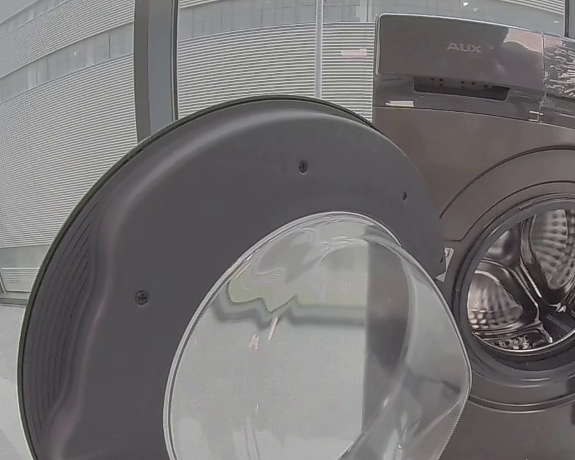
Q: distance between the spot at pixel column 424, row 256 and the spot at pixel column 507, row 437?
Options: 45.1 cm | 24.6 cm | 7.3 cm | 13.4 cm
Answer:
45.1 cm
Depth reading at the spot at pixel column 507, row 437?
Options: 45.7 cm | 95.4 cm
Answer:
45.7 cm
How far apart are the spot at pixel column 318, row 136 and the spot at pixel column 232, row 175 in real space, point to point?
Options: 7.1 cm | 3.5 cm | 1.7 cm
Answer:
7.1 cm
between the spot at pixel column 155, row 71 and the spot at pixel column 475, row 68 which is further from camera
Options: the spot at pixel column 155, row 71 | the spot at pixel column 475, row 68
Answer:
the spot at pixel column 155, row 71
